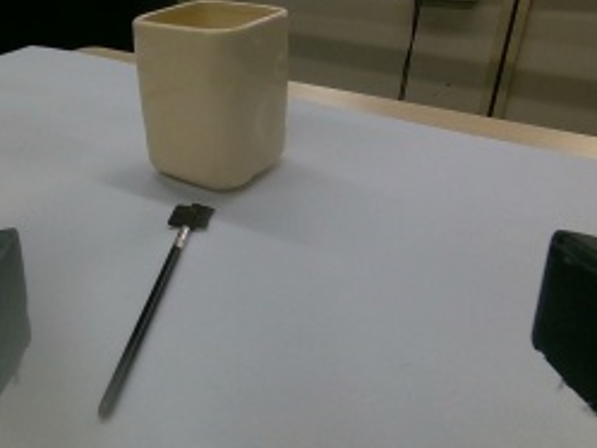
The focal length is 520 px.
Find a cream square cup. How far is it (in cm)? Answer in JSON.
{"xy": [209, 44], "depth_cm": 30.0}
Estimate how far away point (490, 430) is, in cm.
19.8
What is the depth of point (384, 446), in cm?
19.4
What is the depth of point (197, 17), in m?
0.376
